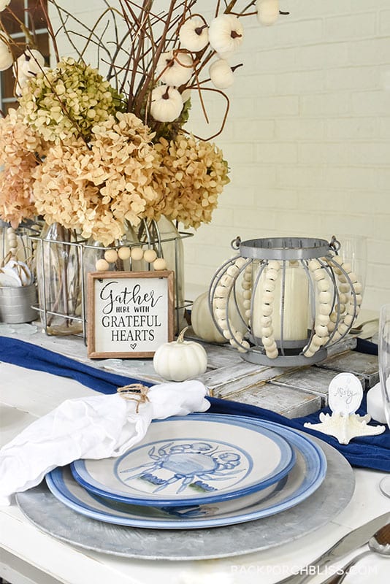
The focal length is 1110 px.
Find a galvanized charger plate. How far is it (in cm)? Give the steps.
Pixel: (194, 539)
Endpoints: (28, 518), (346, 504)
Apparent size = √((346 - 28)² + (518 - 504)²) = 318 px
Actual size ≈ 30.3 cm
Distance from the camera = focal length × actual size / apparent size = 1110 × 30.3 / 318 = 105.8 cm
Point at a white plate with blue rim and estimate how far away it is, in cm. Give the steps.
Pixel: (206, 513)
Endpoints: (59, 500), (324, 476)
Apparent size = √((324 - 59)² + (500 - 476)²) = 266 px
Actual size ≈ 26.1 cm
Distance from the camera = focal length × actual size / apparent size = 1110 × 26.1 / 266 = 108.9 cm
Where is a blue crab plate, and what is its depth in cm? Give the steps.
Pixel: (191, 462)
Endpoints: (75, 479), (292, 449)
Apparent size = √((292 - 75)² + (479 - 449)²) = 219 px
Actual size ≈ 22.8 cm
Distance from the camera = focal length × actual size / apparent size = 1110 × 22.8 / 219 = 115.6 cm
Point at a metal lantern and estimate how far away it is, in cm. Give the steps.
Pixel: (286, 299)
Endpoints: (210, 306), (361, 292)
Apparent size = √((361 - 210)² + (306 - 292)²) = 152 px
Actual size ≈ 20.3 cm
Distance from the camera = focal length × actual size / apparent size = 1110 × 20.3 / 152 = 148.2 cm
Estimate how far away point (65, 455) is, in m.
1.148
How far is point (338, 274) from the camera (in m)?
1.522
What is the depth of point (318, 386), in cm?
144.2
